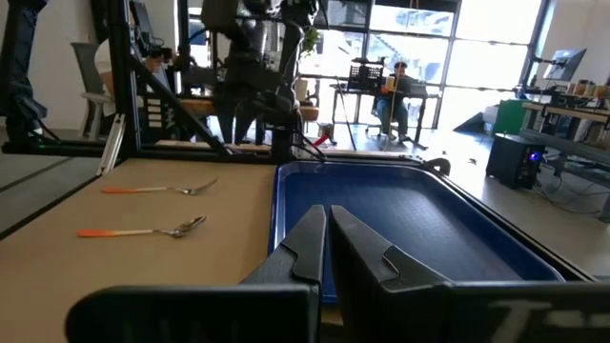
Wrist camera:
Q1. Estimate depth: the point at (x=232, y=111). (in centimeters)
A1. Its depth is about 49 cm.

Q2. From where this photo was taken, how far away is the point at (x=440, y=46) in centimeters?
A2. The camera is 489 cm from the point at (x=440, y=46).

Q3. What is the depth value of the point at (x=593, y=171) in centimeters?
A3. Approximately 329 cm.

